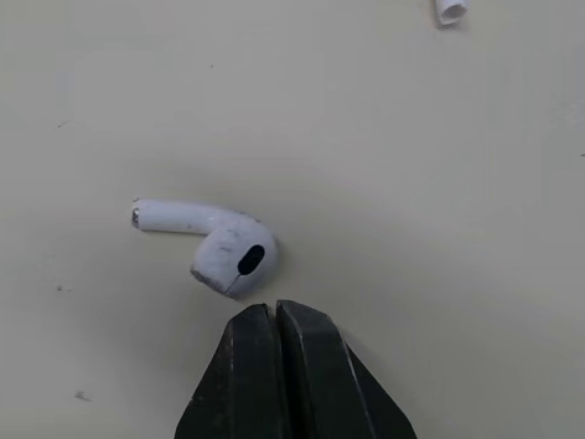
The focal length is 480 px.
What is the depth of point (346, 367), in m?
0.069
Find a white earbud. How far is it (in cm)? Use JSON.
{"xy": [237, 253], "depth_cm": 9.7}
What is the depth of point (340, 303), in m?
0.101
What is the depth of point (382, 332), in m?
0.100
